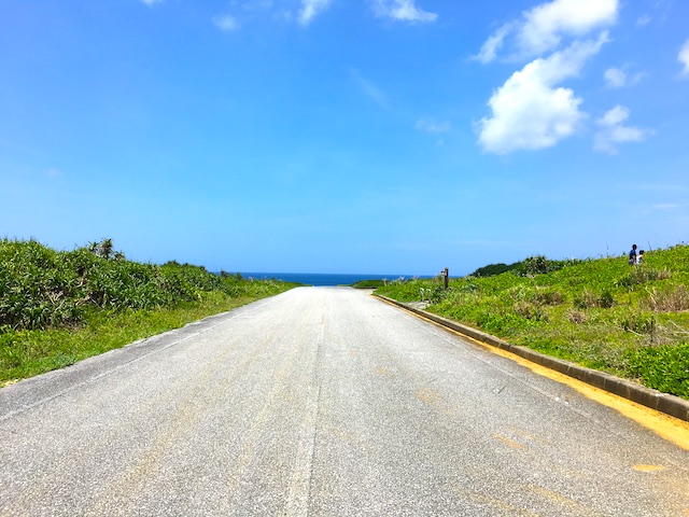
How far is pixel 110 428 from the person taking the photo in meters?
4.86

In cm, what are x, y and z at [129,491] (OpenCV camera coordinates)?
(-166, 180, 347)

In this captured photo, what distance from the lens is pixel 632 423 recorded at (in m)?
5.31

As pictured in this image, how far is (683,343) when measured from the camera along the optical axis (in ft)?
25.7

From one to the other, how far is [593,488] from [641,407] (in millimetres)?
3029

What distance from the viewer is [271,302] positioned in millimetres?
25297

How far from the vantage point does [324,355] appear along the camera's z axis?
8844 millimetres

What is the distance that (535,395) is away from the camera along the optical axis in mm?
6406

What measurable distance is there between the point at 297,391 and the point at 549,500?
11.8 feet

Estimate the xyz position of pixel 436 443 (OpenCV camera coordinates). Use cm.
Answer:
(92, 185, 450)

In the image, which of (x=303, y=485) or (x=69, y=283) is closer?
(x=303, y=485)

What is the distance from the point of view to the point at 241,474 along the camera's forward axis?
3752 millimetres

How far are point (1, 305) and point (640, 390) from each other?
13467mm

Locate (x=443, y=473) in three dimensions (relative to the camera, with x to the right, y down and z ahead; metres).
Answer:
(0.84, 1.83, 3.83)

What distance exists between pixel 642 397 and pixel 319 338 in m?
6.77

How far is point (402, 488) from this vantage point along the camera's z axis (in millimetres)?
3545

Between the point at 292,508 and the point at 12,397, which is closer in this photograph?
the point at 292,508

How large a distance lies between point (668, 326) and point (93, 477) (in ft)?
35.9

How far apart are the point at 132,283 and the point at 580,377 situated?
52.1ft

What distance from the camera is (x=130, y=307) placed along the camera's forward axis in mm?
15492

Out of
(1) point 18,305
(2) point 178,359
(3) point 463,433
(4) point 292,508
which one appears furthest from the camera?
(1) point 18,305

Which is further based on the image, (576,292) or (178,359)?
(576,292)

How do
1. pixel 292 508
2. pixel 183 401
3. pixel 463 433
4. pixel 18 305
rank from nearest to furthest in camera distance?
pixel 292 508
pixel 463 433
pixel 183 401
pixel 18 305
